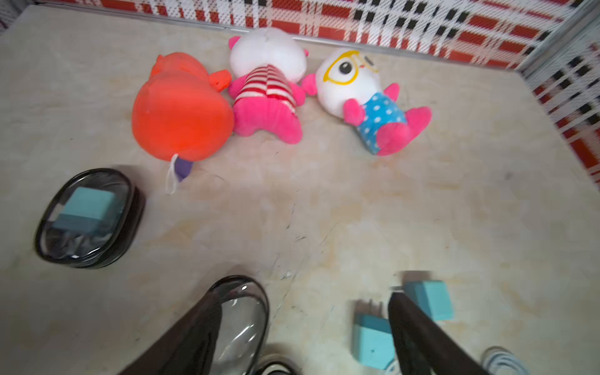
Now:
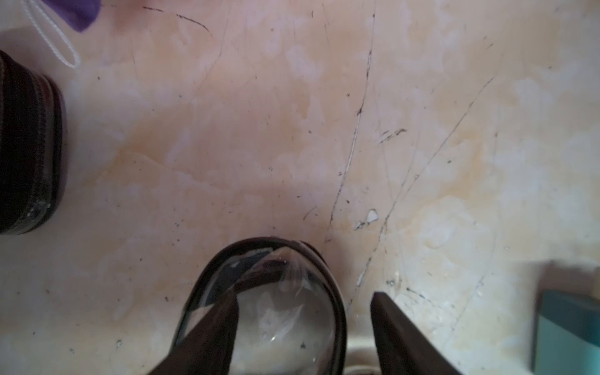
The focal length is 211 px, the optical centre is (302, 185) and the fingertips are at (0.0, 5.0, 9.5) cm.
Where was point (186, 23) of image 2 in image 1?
[218, 179]
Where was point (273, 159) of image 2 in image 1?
[247, 243]
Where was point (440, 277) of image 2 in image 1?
[315, 305]
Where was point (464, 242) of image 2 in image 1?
[326, 289]
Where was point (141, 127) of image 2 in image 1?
[184, 220]
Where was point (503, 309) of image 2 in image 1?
[341, 322]
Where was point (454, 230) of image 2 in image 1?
[322, 283]
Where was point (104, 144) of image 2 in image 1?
[161, 226]
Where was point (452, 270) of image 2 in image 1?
[321, 302]
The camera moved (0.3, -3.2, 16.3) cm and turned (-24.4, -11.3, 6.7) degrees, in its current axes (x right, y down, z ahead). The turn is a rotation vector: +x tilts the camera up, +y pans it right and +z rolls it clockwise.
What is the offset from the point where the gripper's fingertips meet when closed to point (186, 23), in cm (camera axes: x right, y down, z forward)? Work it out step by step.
Same point in image 1: (218, 179)
Lens distortion: small, but non-square pixels can throw off triangulation
Estimated depth: about 13.3 cm
Right of the camera: about -7.3 cm
Down from the camera: about -9.6 cm
Offset = (right, down, depth) - fingertips = (-7.3, -9.6, 13.3) - (0.0, 5.0, 9.5) = (-7.3, -14.6, 3.8) cm
Between the fingers? no
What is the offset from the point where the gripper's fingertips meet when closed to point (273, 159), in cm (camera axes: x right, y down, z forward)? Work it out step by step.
Same point in image 1: (247, 243)
Lens distortion: small, but non-square pixels can throw off triangulation
Estimated depth: about 12.5 cm
Right of the camera = (x - centre x) * depth / focal length = (273 - 302) * 12.5 / 211 = -1.7 cm
Down from the camera = (y - centre y) * depth / focal length = (159 - 185) * 12.5 / 211 = -1.5 cm
Offset = (right, down, depth) - fingertips = (-1.7, -1.5, 12.5) - (0.0, 5.0, 9.5) = (-1.7, -6.5, 3.0) cm
Between the fingers? no
